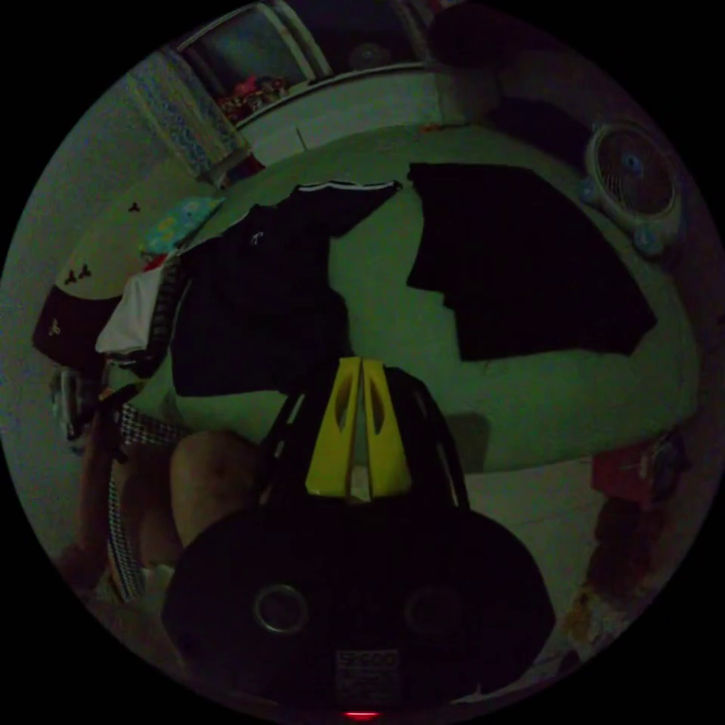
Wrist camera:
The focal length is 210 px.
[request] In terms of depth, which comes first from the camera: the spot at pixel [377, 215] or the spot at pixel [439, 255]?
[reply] spot at pixel [439, 255]
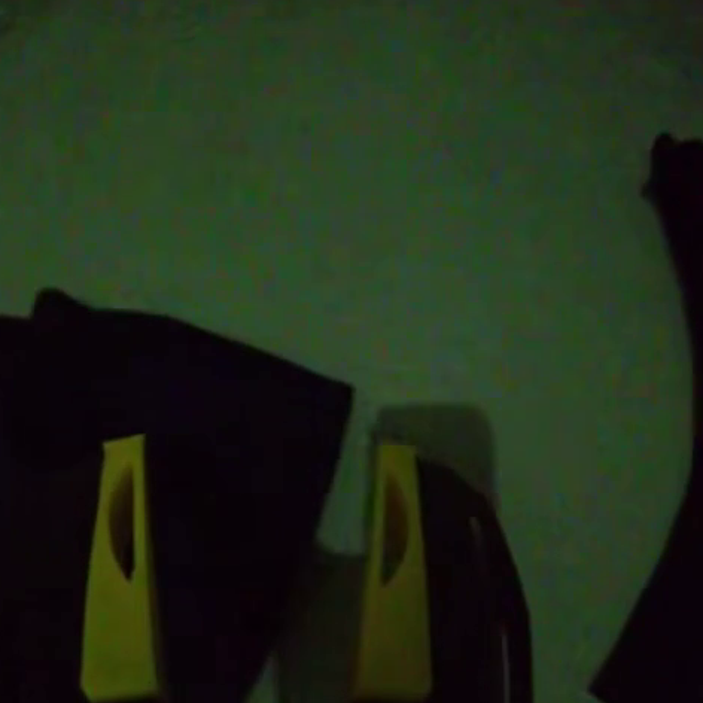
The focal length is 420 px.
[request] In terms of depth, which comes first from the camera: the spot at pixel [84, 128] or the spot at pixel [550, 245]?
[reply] spot at pixel [550, 245]
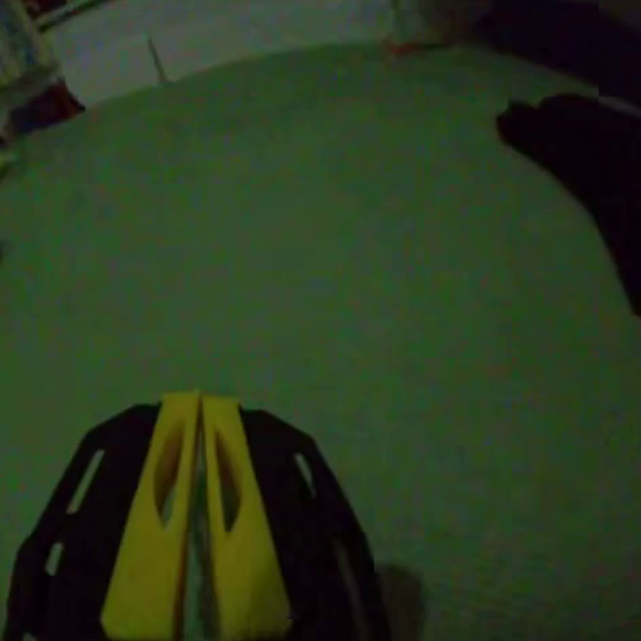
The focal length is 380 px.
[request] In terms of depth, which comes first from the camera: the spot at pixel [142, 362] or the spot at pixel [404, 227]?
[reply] spot at pixel [142, 362]
